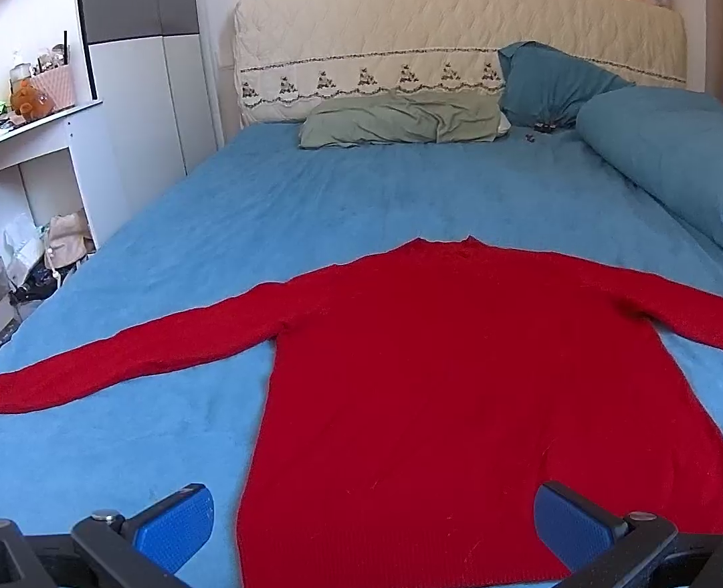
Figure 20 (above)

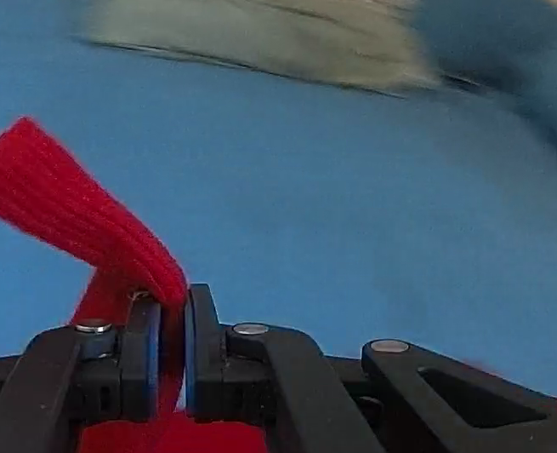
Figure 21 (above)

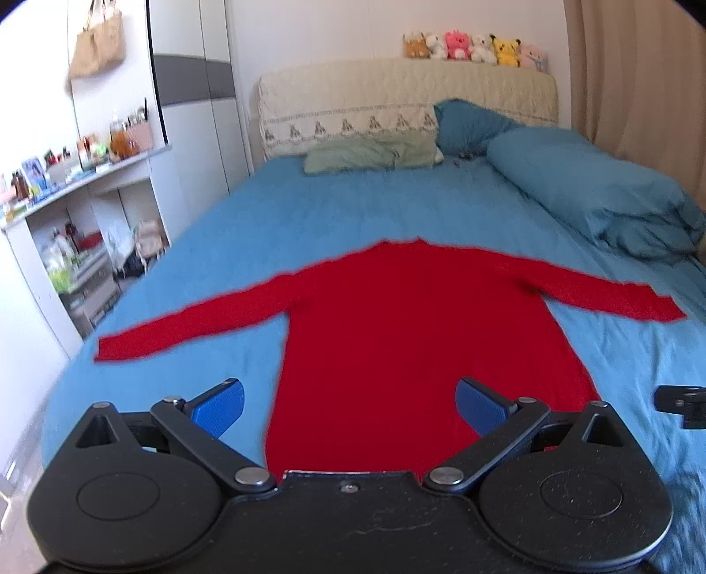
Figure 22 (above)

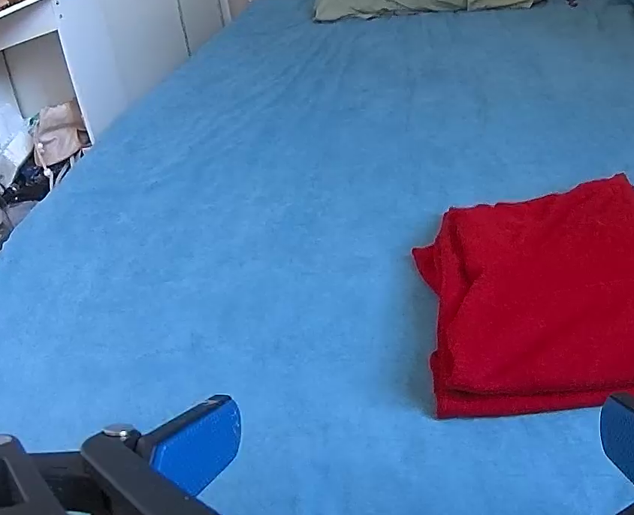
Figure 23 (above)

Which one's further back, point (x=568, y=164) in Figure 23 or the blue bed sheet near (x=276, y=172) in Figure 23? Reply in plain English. Comparing point (x=568, y=164) in Figure 23 with the blue bed sheet near (x=276, y=172) in Figure 23, the object at greater depth is the blue bed sheet near (x=276, y=172) in Figure 23.
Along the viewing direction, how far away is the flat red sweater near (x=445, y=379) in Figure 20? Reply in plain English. The distance from the camera to the flat red sweater near (x=445, y=379) in Figure 20 is 49.3 centimeters.
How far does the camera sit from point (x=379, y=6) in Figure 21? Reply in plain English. Relative to the camera, point (x=379, y=6) in Figure 21 sits at a depth of 142.4 centimeters.
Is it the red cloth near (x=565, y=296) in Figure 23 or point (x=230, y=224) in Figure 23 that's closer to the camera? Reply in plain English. Of the red cloth near (x=565, y=296) in Figure 23 and point (x=230, y=224) in Figure 23, nearest the camera position is the red cloth near (x=565, y=296) in Figure 23.
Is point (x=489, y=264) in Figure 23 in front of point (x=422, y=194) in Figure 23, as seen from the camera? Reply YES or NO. YES.
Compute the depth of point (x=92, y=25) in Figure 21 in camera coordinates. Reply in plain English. The depth of point (x=92, y=25) in Figure 21 is 108.0 centimeters.
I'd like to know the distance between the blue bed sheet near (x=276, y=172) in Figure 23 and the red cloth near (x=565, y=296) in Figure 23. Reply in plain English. Between the blue bed sheet near (x=276, y=172) in Figure 23 and the red cloth near (x=565, y=296) in Figure 23, the distance is 42.9 centimeters.
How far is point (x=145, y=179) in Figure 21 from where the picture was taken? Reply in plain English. The distance between the lens and point (x=145, y=179) in Figure 21 is 62.9 centimeters.
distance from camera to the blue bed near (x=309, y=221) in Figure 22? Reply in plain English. The blue bed near (x=309, y=221) in Figure 22 has a depth from the camera of 92.8 centimeters.
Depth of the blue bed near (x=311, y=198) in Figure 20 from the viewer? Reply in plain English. Seen from the camera, the blue bed near (x=311, y=198) in Figure 20 lies at a depth of 105.0 centimeters.
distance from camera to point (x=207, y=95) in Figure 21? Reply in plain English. The depth at point (x=207, y=95) in Figure 21 is 92.2 centimeters.
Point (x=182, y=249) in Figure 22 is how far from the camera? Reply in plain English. From the lens, point (x=182, y=249) in Figure 22 is about 83.4 centimeters away.
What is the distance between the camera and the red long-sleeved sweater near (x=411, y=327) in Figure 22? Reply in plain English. The red long-sleeved sweater near (x=411, y=327) in Figure 22 sits 51.2 centimeters from the camera.
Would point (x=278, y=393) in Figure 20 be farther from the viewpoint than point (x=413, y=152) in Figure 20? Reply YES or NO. NO.
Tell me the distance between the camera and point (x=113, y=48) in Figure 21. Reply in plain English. The estimated depth of point (x=113, y=48) in Figure 21 from the camera is 104.2 centimeters.
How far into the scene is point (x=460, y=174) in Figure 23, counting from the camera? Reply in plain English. The distance from the camera to point (x=460, y=174) in Figure 23 is 66.2 centimeters.
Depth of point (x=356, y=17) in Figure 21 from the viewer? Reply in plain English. The depth at point (x=356, y=17) in Figure 21 is 118.6 centimeters.
